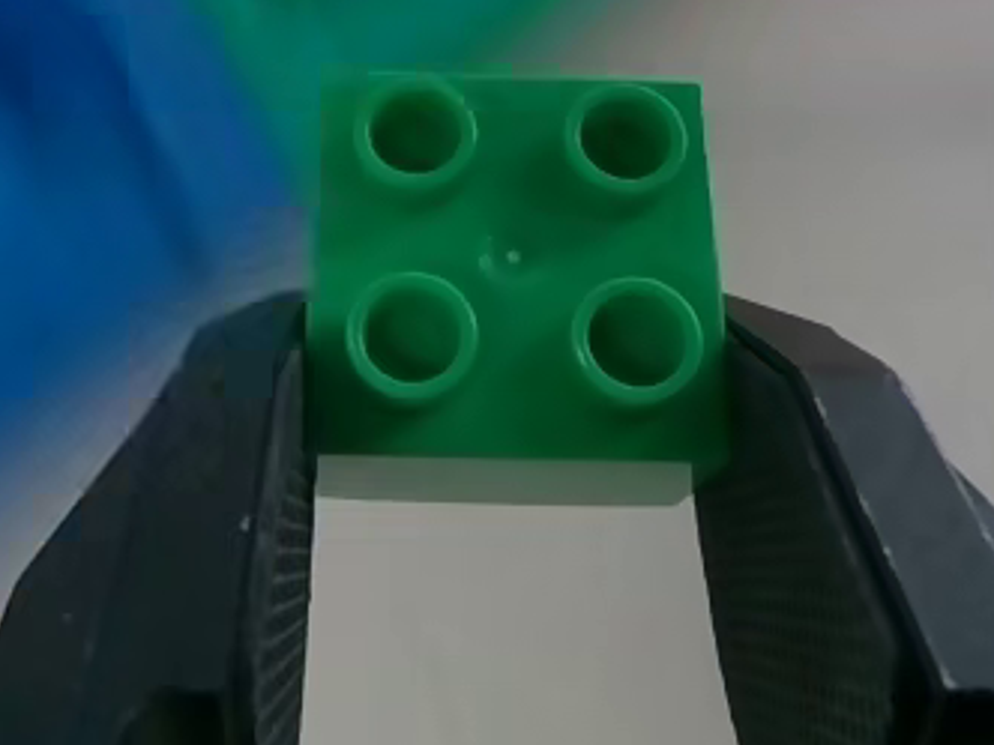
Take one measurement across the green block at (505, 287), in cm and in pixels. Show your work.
Actual size ≈ 3.2 cm
Edge pixels: (309, 287), (720, 287)
Size in the image = 720 - 309 = 411 px
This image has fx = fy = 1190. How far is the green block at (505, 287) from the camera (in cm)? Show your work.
Distance from the camera = focal length · actual size / size in the image = 1190 · 3.2 / 411 = 9.3 cm
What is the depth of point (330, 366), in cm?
9.1
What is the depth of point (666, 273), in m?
0.094
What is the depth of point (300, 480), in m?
0.086
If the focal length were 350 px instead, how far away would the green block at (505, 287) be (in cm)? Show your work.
Distance from the camera = focal length · actual size / size in the image = 350 · 3.2 / 411 = 2.7 cm
